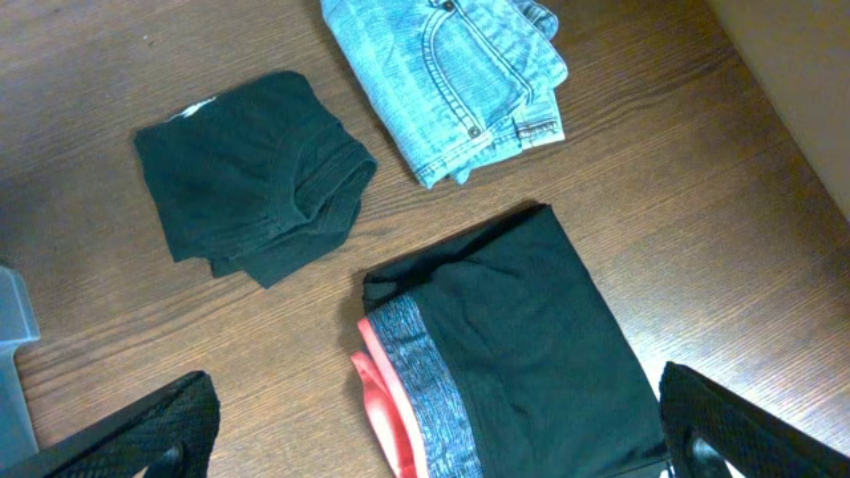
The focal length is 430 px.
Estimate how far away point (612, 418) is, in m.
0.325
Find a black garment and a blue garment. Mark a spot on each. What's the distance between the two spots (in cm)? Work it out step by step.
Black garment: at (258, 167), depth ≈ 33.7 cm
Blue garment: at (458, 65), depth ≈ 35.1 cm
Offset across the image ≈ 18.0 cm
Depth offset = 35.1 - 33.7 = 1.4 cm
Total distance = √(offset across the image² + depth offset²) = √(18.0² + 1.4²) = 18.1 cm
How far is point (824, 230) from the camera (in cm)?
38.0
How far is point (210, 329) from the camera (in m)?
0.346
